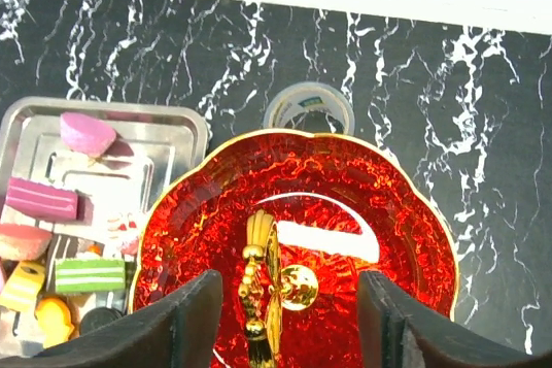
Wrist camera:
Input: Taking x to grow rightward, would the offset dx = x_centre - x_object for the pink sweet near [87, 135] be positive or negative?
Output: Positive
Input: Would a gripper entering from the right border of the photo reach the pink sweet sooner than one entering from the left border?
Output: No
